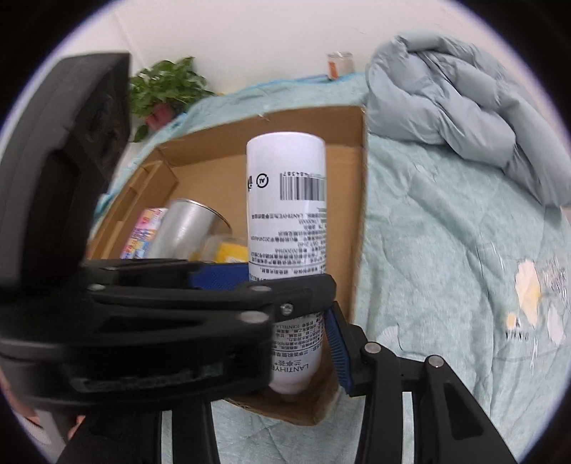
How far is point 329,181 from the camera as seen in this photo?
275 millimetres

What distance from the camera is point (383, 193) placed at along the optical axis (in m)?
0.258

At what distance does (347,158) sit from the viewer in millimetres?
288

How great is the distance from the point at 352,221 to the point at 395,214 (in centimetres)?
5.5

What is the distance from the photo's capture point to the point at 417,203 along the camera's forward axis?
0.233 metres

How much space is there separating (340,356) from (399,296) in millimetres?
131

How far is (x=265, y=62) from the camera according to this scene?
24.23 inches

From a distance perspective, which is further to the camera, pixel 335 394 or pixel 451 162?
pixel 451 162

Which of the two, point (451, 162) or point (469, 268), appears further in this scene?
point (451, 162)

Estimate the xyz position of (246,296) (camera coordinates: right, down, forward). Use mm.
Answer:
(-13, 16, 68)

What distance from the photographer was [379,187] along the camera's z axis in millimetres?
266

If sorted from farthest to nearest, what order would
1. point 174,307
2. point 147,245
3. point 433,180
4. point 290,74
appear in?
point 290,74
point 147,245
point 433,180
point 174,307

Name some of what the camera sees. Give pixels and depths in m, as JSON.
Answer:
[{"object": "colourful book", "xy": [142, 232], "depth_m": 0.297}, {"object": "bed", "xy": [445, 250], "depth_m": 0.193}]

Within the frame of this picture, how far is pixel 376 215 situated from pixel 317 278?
173 millimetres

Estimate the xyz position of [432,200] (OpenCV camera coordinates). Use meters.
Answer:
(0.175, -0.057, 0.219)

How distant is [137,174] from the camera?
0.364 meters

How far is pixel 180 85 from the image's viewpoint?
0.631 m

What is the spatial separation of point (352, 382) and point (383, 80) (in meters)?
0.422
